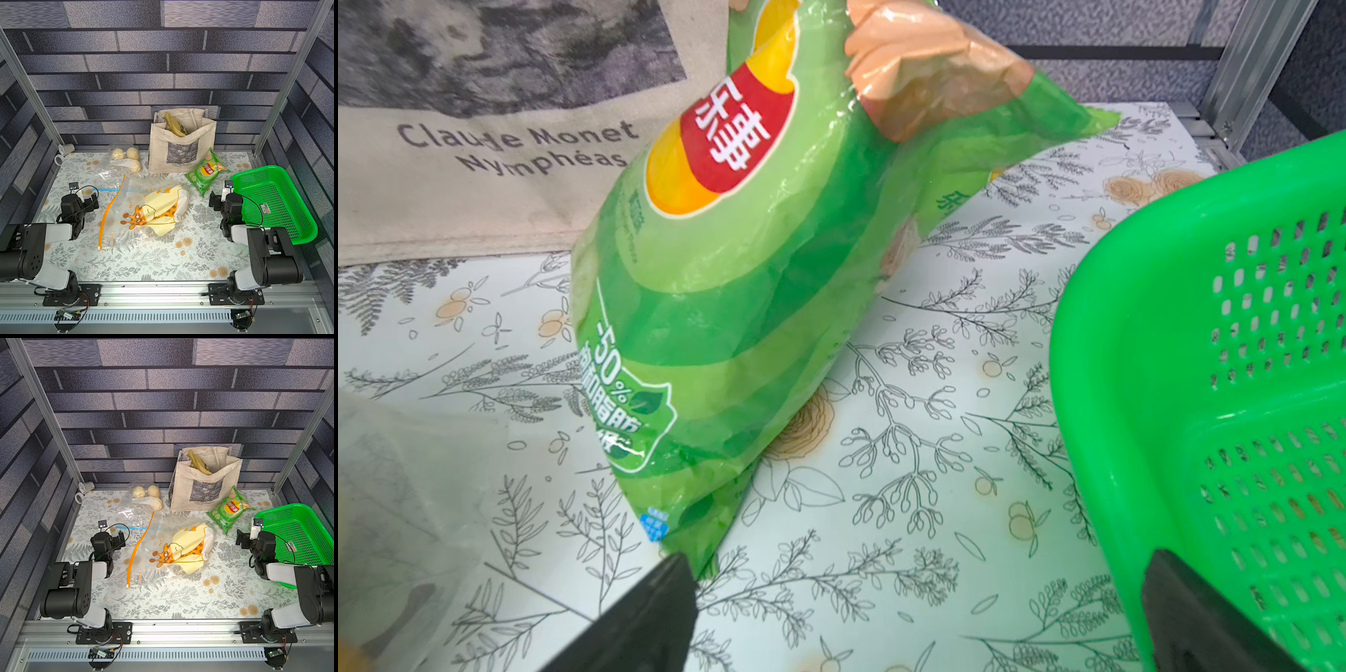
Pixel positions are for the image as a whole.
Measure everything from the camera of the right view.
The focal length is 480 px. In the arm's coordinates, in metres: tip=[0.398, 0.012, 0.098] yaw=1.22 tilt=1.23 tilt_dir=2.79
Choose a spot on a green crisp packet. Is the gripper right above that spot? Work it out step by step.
Green crisp packet: pixel (771, 274)
Where the gripper would land: (913, 663)
Offset right in the image: about -0.043 m
Offset up in the image: about 0.074 m
Image right, in the arm's axes = (cos(yaw), sin(yaw)) = (cos(1.22), sin(1.22)) = (0.344, 0.939)
Image up, in the arm's axes = (-sin(yaw), cos(yaw)) = (-0.939, 0.344)
Move = offset right * image right + offset up * image up = -0.043 * (0.344, 0.939) + 0.074 * (-0.939, 0.344) = (-0.084, -0.015) m
Target = tip + move = (0.398, 0.012) + (-0.084, -0.015) = (0.314, -0.003) m
Length of the move = sqrt((-0.084)^2 + (-0.015)^2) = 0.085 m
Lined up (within 0.02 m)? 0.085 >= 0.02, so no
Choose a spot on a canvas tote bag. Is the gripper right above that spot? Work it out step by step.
Canvas tote bag: pixel (446, 186)
Where the gripper would land: (913, 663)
Offset right in the image: about -0.255 m
Offset up in the image: about 0.189 m
Image right, in the arm's axes = (cos(yaw), sin(yaw)) = (cos(1.22), sin(1.22)) = (0.344, 0.939)
Image up, in the arm's axes = (-sin(yaw), cos(yaw)) = (-0.939, 0.344)
Move = offset right * image right + offset up * image up = -0.255 * (0.344, 0.939) + 0.189 * (-0.939, 0.344) = (-0.265, -0.174) m
Target = tip + move = (0.398, 0.012) + (-0.265, -0.174) = (0.133, -0.162) m
Length of the move = sqrt((-0.265)^2 + (-0.174)^2) = 0.317 m
Lined up (within 0.02 m)? 0.317 >= 0.02, so no
